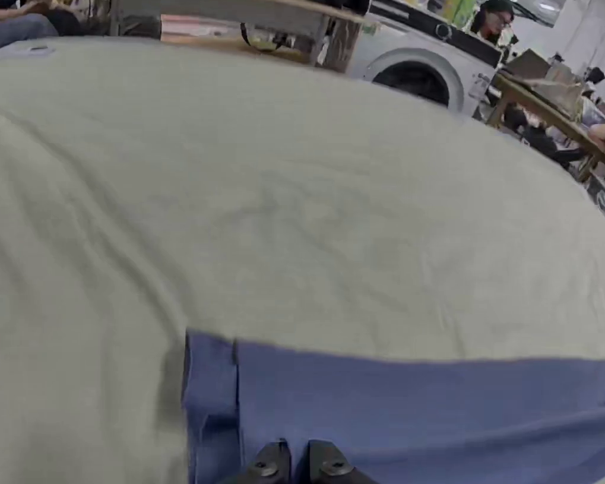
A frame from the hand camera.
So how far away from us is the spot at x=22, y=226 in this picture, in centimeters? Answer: roughly 20.7 centimeters
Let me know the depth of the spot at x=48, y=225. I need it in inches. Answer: roughly 8.5 inches
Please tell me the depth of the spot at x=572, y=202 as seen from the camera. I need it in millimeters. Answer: roughly 727 millimeters
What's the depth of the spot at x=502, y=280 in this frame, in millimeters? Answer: roughly 330 millimeters
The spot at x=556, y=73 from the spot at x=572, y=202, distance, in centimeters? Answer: roughly 98.7 centimeters
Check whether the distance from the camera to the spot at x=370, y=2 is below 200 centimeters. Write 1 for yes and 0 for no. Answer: 1
